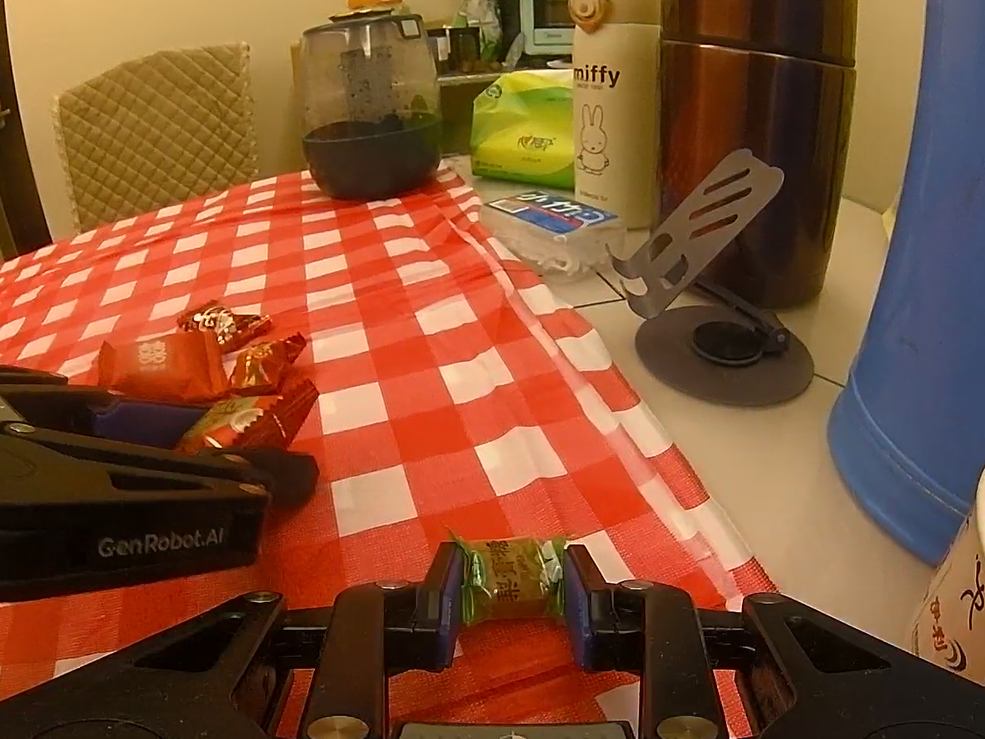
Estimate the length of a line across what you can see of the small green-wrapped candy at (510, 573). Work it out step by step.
Physical size ≈ 2.0 cm
Edge pixels: (510, 539), (510, 618)
Apparent size = 618 - 539 = 79 px
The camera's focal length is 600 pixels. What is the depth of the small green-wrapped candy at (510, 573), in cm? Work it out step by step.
Depth = focal length * physical size / apparent size = 600 * 2.0 / 79 = 15.2 cm
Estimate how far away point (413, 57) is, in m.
0.426
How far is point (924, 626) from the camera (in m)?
0.114
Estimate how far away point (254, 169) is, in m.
1.043
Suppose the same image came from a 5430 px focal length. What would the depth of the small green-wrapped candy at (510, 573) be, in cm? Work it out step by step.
Depth = focal length * physical size / apparent size = 5430 * 2.0 / 79 = 137.5 cm
